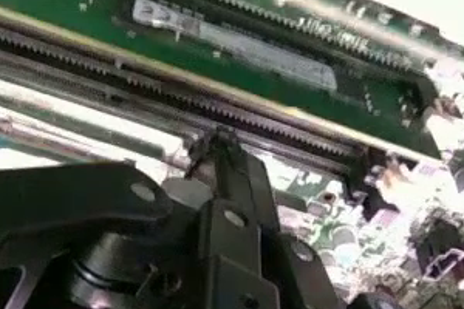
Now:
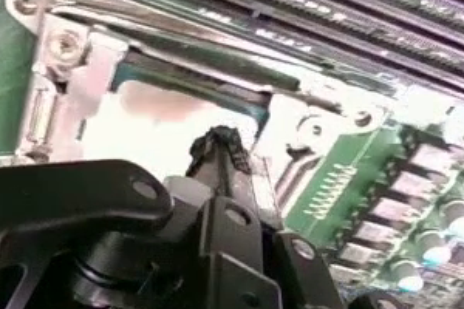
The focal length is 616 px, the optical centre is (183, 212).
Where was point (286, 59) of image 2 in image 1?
[147, 131]
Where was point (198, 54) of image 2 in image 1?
[63, 126]
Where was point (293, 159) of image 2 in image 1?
hidden
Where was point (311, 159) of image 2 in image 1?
hidden
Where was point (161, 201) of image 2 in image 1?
on the gripper
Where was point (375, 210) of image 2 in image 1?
hidden
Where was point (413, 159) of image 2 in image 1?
hidden
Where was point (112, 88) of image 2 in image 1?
out of view
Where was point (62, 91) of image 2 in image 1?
out of view
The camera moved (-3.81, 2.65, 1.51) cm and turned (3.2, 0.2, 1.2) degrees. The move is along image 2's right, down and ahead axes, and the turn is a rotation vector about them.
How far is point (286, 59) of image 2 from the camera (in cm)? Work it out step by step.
Match in image 1: (147, 131)
Lens distortion: small
Corrected for the turn = (147, 131) rotated by (-3.2, -0.2, -1.2) degrees = (144, 167)
Parallax in x = 144 - 286 = -142 px
Pixels from centre = 144 - 183 = -39 px
Depth = (focal length * move right - pixels from centre * move ahead) / parallax = (616 * (-3.81) - (-39) * 1.51) / (-142) = (-2346.96 - (-58.89)) / (-142) = -2288.07 / (-142) = 16.1 cm
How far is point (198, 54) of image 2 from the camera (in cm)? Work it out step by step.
Match in image 1: (63, 126)
Lens distortion: small
Corrected for the turn = (63, 126) rotated by (-3.2, -0.2, -1.2) degrees = (60, 163)
Parallax in x = 60 - 198 = -138 px
Pixels from centre = 60 - 183 = -123 px
Depth = (focal length * move right - pixels from centre * move ahead) / parallax = (616 * (-3.81) - (-123) * 1.51) / (-138) = (-2346.96 - (-185.73)) / (-138) = -2161.23 / (-138) = 15.7 cm
